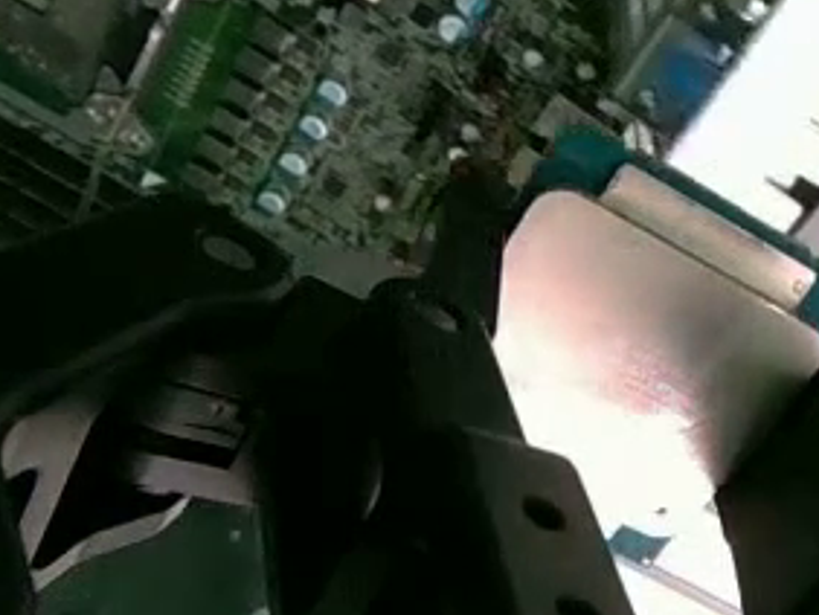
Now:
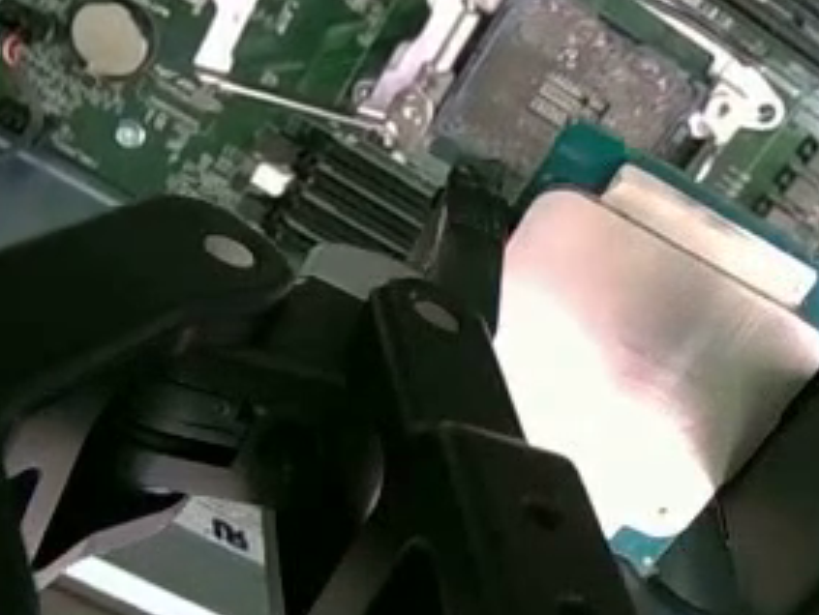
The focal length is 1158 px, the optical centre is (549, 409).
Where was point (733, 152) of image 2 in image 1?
[187, 22]
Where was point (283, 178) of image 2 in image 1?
out of view
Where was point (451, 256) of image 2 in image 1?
on the gripper
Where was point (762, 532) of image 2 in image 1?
on the gripper
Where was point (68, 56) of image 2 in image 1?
out of view
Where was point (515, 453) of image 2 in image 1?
on the gripper
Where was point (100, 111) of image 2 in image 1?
out of view
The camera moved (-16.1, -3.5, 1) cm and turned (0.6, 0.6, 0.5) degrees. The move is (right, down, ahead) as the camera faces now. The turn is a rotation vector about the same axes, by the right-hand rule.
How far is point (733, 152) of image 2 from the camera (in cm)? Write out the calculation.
In image 1: (187, 22)
Lens distortion: small
Corrected for the turn = (187, 22) rotated by (-0.6, -0.6, -0.5) degrees = (172, 37)
Parallax in x = 172 - 733 = -561 px
Pixels from centre = 172 - 549 = -377 px
Depth = (focal length * move right - pixels from centre * move ahead) / parallax = (1158 * (-16.1) - (-377) * 1) / (-561) = (-18643.8 - (-377)) / (-561) = -18266.8 / (-561) = 32.6 cm
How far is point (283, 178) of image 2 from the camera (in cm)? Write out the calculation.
In image 1: out of view, so can't triangulate
Depth ≈ 31.2 cm
